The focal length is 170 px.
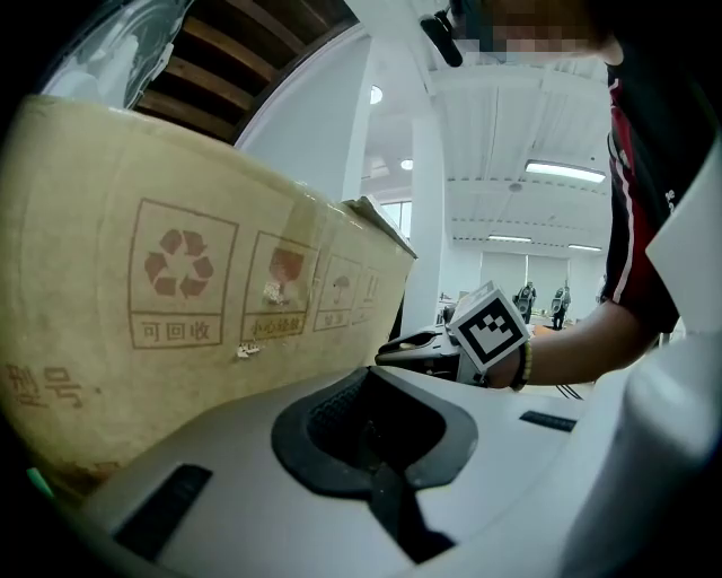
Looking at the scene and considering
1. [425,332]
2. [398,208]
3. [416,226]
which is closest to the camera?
[425,332]

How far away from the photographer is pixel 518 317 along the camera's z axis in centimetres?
12.7

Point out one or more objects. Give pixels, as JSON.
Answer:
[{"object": "cardboard box", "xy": [170, 340]}]

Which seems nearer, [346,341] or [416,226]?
[346,341]

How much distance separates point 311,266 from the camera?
0.416ft

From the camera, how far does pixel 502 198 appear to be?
2.612 meters

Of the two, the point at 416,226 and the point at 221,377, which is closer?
the point at 221,377

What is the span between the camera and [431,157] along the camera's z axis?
1.185 meters

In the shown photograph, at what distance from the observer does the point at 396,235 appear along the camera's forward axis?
23.0 cm

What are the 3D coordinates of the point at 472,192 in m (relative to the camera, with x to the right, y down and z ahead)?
(1.894, -1.634, 2.421)

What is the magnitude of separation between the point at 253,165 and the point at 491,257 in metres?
6.795

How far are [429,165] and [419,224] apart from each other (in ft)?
1.795

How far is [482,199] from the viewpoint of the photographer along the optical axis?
113.59 inches

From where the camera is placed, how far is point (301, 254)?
0.382ft

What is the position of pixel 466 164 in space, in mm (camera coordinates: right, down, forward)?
(1572, -1857, 2005)

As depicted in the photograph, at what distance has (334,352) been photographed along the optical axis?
7.08 inches

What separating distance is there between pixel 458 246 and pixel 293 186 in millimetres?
6572

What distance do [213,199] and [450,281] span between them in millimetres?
6364
